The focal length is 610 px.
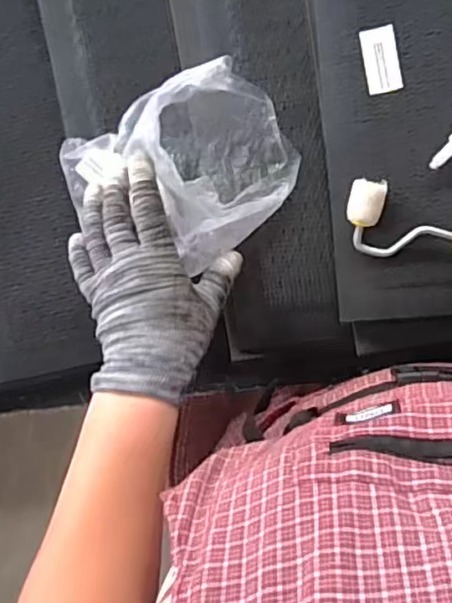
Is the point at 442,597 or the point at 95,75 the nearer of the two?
the point at 442,597

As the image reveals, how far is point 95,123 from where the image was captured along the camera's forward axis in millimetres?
525

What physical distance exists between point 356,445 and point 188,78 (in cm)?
27.5

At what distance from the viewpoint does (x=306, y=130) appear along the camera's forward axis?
496 millimetres

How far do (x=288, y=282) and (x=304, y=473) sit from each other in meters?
0.229

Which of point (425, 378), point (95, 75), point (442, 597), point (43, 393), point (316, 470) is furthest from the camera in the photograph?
point (43, 393)

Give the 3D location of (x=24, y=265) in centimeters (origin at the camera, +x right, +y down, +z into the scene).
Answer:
(-18.0, -3.3, 54.4)

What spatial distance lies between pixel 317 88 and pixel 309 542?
0.361 meters

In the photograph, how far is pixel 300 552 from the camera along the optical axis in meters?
0.260

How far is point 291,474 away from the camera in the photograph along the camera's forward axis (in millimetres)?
297

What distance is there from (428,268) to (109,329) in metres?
0.248

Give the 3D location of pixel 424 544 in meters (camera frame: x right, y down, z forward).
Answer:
(0.081, 0.099, 0.250)

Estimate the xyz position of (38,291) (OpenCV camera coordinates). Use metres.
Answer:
(-0.167, -0.010, 0.544)

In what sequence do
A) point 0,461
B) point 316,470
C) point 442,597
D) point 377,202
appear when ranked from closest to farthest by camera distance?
point 442,597
point 316,470
point 377,202
point 0,461

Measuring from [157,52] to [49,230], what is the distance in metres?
0.183

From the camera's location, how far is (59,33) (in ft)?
1.696

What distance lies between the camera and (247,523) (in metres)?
0.284

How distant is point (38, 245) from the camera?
1.789ft

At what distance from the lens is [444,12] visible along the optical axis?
0.461 metres

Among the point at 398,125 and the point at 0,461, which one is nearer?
the point at 398,125

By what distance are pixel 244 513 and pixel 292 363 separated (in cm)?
45.8

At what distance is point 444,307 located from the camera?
1.567 ft
